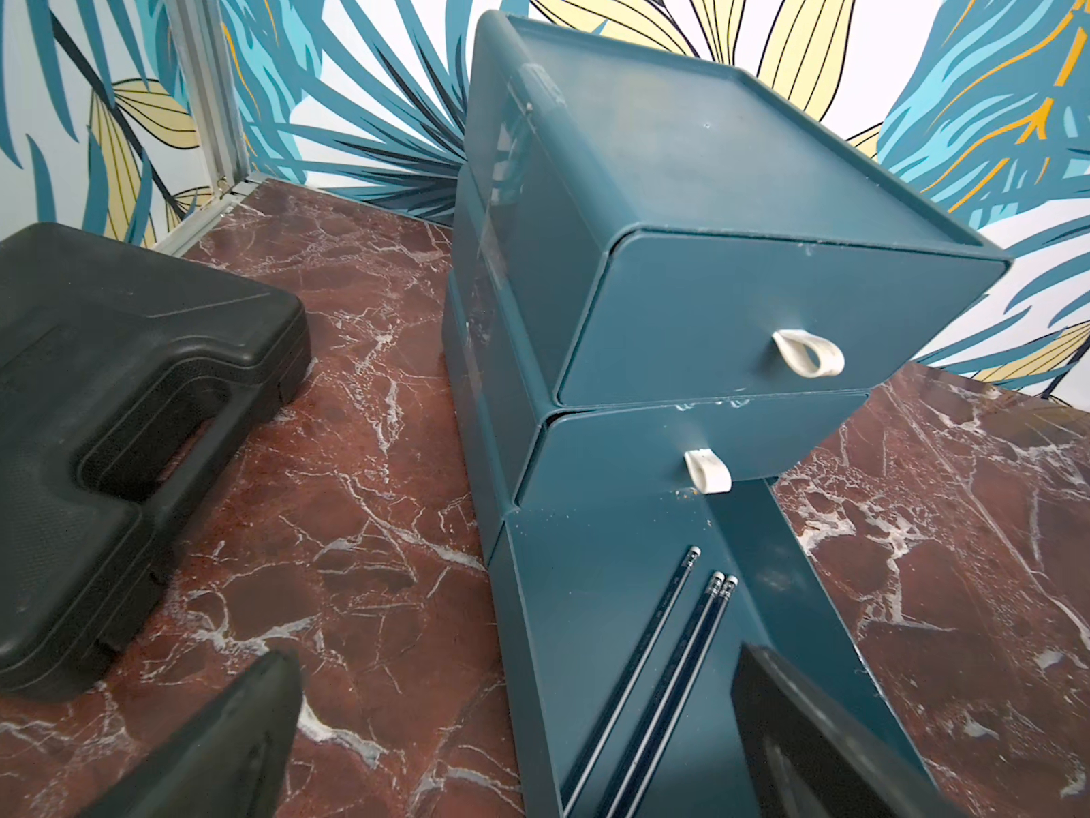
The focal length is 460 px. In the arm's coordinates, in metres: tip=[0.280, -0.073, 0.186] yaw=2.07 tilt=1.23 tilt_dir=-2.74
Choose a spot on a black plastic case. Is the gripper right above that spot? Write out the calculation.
Black plastic case: pixel (74, 376)
Spot straight below the gripper: (417, 776)
Gap right in the picture ≈ -0.208 m
Gap up in the picture ≈ 0.147 m
Picture right, in the arm's axes = (cos(yaw), sin(yaw)) = (cos(2.07), sin(2.07)) = (-0.479, 0.878)
Picture up, in the arm's axes = (-sin(yaw), cos(yaw)) = (-0.878, -0.479)
Move = gap right × picture right + gap up × picture up = -0.208 × (-0.479, 0.878) + 0.147 × (-0.878, -0.479) = (-0.029, -0.253) m
Goal = tip + move = (0.280, -0.073) + (-0.029, -0.253) = (0.251, -0.326) m
Length of the move = √((-0.029)² + (-0.253)²) = 0.255 m
Lined up (within 0.02 m)? 0.255 ≥ 0.02, so no
